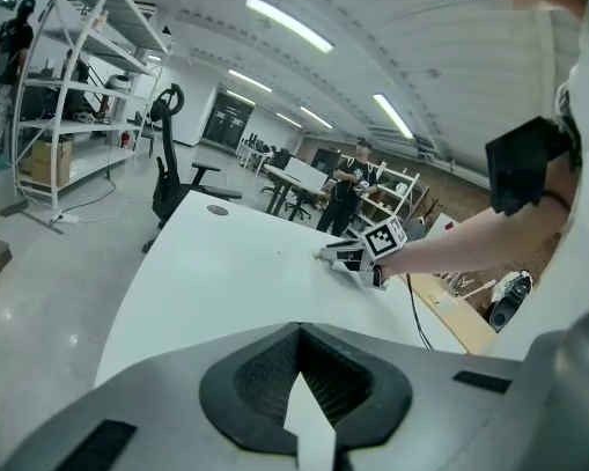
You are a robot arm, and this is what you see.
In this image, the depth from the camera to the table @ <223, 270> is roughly 27 centimetres.
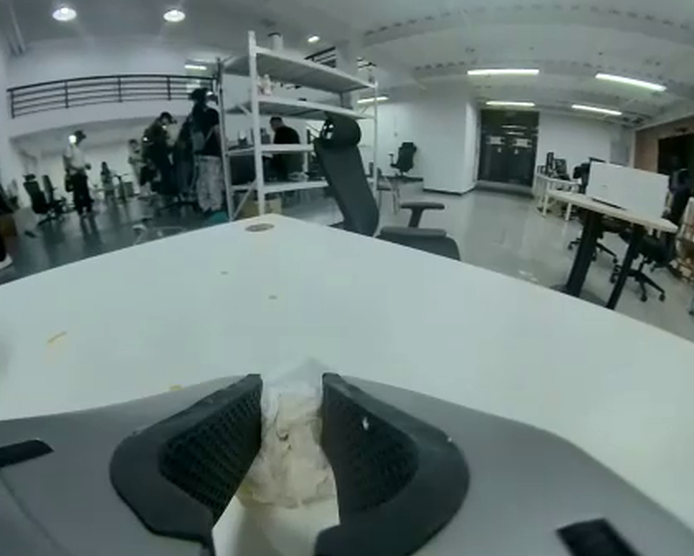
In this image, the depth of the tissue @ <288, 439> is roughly 10 centimetres.
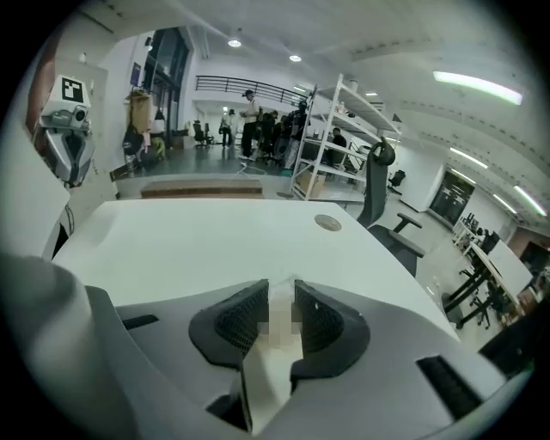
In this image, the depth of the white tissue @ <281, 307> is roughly 11 centimetres.
